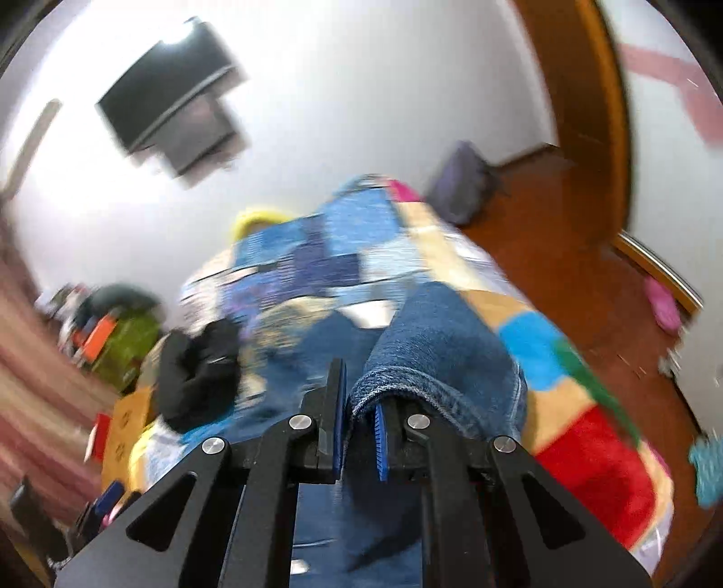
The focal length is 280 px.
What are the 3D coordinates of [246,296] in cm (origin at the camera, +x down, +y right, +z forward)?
(-0.8, -27.2, 67.7)

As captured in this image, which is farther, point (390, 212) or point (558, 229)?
point (558, 229)

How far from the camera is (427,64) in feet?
3.483

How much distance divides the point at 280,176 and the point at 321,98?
465 mm

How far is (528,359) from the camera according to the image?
259 millimetres

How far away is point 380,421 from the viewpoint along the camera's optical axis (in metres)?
0.079

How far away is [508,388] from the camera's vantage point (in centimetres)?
14.3

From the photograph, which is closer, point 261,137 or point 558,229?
point 558,229

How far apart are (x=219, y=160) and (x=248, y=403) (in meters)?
1.251

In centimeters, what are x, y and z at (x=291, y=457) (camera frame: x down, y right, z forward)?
(4.2, -1.6, 6.4)

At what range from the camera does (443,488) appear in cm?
4.9

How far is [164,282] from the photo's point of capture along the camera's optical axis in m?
1.476

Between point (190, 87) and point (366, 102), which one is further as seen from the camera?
point (366, 102)

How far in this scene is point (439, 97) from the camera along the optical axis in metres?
1.197

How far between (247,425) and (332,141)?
4.406 ft

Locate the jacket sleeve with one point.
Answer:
(434, 343)

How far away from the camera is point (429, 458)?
0.060 metres

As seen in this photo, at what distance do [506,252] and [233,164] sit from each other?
4.553 feet
